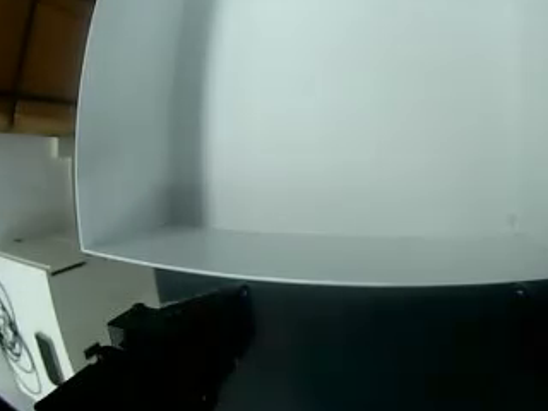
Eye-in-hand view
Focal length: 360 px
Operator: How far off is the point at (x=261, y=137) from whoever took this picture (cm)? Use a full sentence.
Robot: In this image, the depth of the point at (x=261, y=137) is roughly 35.8 cm.
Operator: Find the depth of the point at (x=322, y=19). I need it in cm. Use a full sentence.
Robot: In this image, the depth of the point at (x=322, y=19) is roughly 32.6 cm.
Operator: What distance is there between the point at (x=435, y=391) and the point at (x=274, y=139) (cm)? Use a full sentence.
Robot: The estimated distance from the point at (x=274, y=139) to the point at (x=435, y=391) is 32.5 cm.
